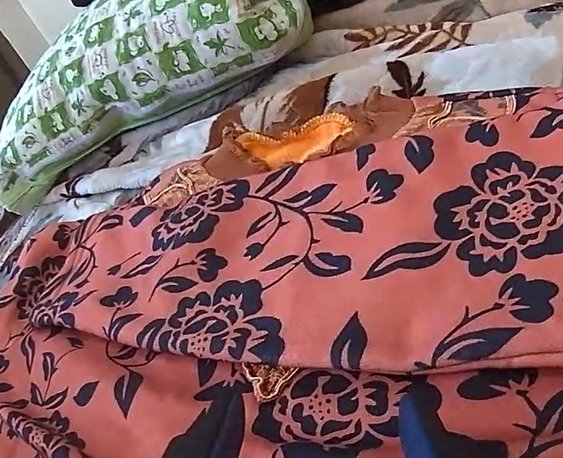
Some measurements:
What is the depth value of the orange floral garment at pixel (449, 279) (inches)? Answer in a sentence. The orange floral garment at pixel (449, 279) has a depth from the camera of 6.4 inches.
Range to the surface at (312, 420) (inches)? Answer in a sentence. The surface at (312, 420) sits 5.9 inches from the camera.
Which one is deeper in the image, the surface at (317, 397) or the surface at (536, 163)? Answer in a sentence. Of the surface at (536, 163) and the surface at (317, 397), the one sitting further away is the surface at (536, 163).
